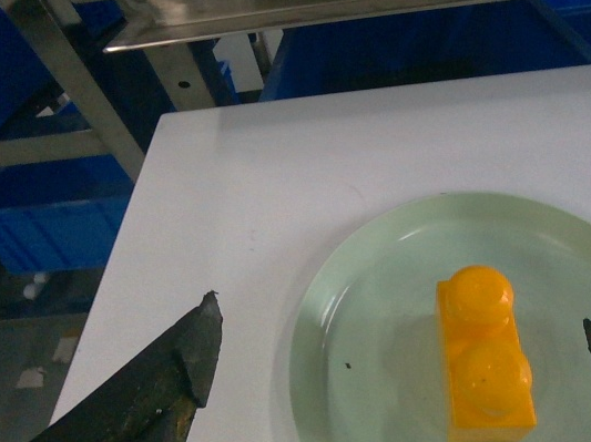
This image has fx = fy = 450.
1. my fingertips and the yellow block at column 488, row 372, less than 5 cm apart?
No.
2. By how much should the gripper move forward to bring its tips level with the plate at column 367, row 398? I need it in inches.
2.5 in.
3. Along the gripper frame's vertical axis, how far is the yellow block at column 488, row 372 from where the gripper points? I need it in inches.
2.1 in down.
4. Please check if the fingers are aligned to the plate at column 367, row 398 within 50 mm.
No.
